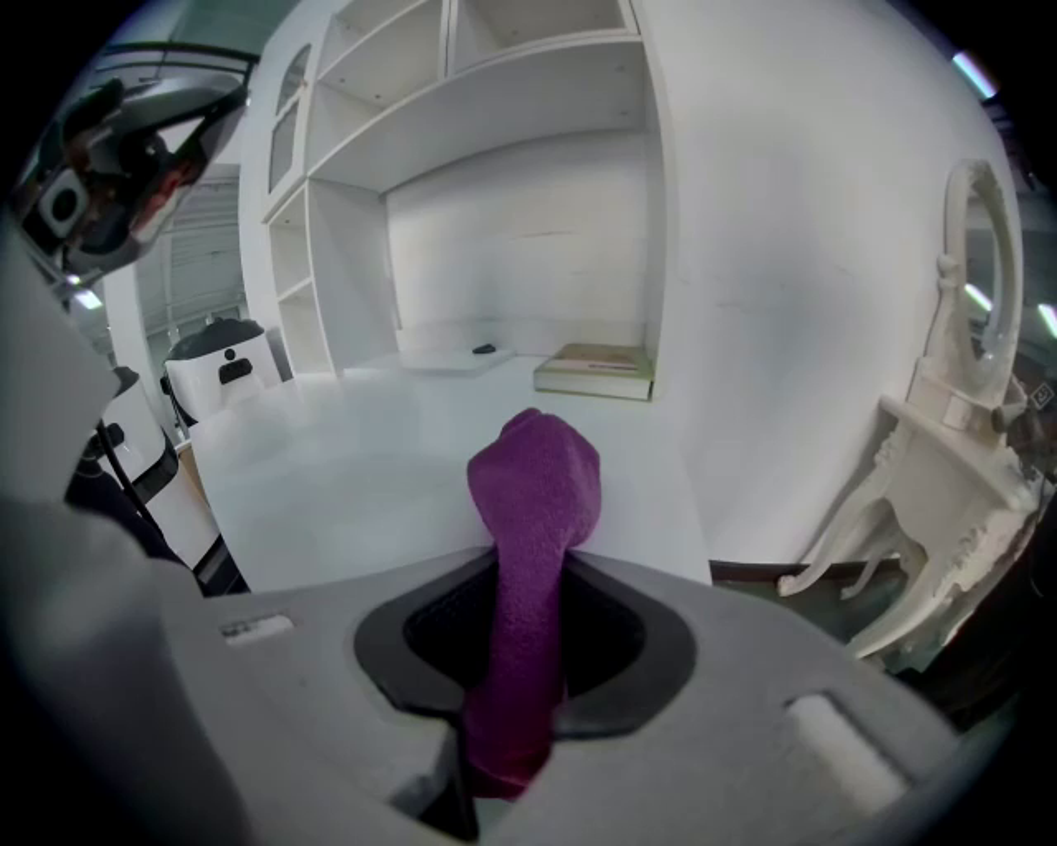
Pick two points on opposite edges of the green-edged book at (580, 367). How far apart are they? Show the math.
Physical size: about 15.2 cm
Edges: (541, 364), (653, 375)
Size in the image = sqrt((653 - 541)^2 + (375 - 364)^2) = 113 px
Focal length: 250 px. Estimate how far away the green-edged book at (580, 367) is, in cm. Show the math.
Depth = focal length * physical size / size in the image = 250 * 15.2 / 113 = 33.6 cm
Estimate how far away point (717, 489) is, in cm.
58.9
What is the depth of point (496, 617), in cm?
8.2
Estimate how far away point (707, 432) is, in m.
0.54
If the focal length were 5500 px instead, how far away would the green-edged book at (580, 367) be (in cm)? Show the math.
Depth = focal length * physical size / size in the image = 5500 * 15.2 / 113 = 739.8 cm
